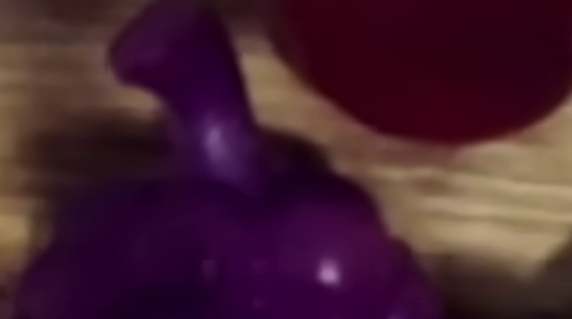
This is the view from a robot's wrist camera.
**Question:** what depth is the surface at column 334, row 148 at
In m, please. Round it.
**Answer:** In this image, the depth of the surface at column 334, row 148 is roughly 0.14 m.

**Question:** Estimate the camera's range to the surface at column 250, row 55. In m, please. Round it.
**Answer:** The camera sees the surface at column 250, row 55 at a depth of 0.14 m.

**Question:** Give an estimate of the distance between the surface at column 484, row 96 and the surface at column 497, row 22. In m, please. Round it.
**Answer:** The surface at column 497, row 22 lies at a distance from the surface at column 484, row 96 of about 0.01 m.

